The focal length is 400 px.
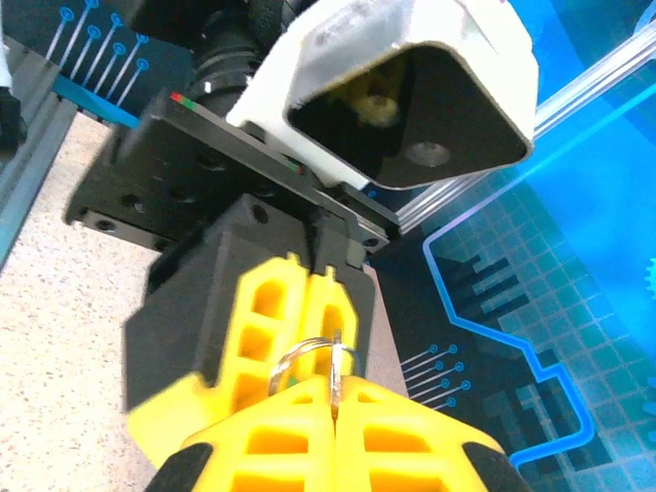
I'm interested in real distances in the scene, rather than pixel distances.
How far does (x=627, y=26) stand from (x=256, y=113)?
0.885 meters

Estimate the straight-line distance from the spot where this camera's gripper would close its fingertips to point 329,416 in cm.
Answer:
2.1

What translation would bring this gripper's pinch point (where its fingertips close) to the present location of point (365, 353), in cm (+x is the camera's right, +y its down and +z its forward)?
(0.9, -0.4, 2.6)

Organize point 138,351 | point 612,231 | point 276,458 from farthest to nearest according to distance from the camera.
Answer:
1. point 612,231
2. point 138,351
3. point 276,458

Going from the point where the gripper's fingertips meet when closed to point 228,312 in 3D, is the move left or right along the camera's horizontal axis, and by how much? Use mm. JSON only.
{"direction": "left", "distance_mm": 24}

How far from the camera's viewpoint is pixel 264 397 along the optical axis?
0.309 feet

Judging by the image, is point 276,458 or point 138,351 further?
point 138,351

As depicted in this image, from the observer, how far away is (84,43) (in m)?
0.603

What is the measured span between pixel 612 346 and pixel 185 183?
71.1 centimetres

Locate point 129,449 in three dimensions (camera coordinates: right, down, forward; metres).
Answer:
(-0.202, 0.202, 0.401)

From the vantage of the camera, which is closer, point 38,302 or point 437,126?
point 437,126

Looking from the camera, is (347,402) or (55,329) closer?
(347,402)

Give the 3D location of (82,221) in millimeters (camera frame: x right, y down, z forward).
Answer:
(-79, -9, 128)

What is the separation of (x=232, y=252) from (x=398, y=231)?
83 mm

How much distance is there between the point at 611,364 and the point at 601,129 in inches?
17.00

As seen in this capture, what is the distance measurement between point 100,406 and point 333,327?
0.396 metres

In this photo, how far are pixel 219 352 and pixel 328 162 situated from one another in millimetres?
72

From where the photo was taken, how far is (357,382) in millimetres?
86

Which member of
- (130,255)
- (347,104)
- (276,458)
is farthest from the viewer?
(130,255)

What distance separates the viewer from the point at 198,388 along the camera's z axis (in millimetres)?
82

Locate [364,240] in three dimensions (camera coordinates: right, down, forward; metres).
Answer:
(0.013, -0.004, 0.154)

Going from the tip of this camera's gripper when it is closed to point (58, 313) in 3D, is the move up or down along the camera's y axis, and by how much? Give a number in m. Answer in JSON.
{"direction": "down", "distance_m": 0.033}

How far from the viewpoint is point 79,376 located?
40.5cm

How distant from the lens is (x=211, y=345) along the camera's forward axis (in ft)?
0.281

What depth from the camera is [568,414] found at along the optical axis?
2.022ft

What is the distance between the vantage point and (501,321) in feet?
2.449

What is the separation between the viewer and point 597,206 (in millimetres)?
703
